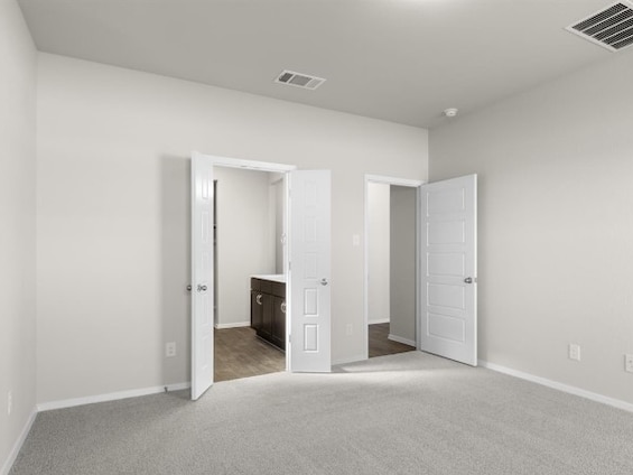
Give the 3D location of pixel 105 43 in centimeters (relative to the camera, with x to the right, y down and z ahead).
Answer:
(-162, -149, 307)

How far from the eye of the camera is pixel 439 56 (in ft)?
10.8

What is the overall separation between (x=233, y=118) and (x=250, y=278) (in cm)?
296

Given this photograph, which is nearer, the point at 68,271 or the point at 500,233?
the point at 68,271

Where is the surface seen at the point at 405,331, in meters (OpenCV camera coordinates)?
(1.23, 1.30, 5.58)

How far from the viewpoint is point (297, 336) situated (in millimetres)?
4183

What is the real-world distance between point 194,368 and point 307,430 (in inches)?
44.4

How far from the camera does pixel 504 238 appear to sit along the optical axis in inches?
167

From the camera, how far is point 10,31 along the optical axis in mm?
2405

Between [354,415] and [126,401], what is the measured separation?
189 centimetres

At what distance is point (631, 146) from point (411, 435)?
2857 millimetres

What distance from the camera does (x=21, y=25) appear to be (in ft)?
8.78

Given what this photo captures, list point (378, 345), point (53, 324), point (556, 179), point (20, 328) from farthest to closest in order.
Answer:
point (378, 345) > point (556, 179) > point (53, 324) > point (20, 328)

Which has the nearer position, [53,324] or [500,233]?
[53,324]

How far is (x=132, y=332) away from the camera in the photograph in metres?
3.46

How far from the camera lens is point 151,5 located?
2.62 meters

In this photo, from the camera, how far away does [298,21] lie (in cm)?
280

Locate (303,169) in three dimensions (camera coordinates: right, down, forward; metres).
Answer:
(-0.15, -0.74, 4.34)

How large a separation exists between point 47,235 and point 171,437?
1.84 m

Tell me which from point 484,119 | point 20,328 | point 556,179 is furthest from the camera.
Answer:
point 484,119

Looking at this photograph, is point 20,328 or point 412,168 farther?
point 412,168

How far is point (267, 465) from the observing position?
2.35 m

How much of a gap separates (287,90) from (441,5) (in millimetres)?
1784
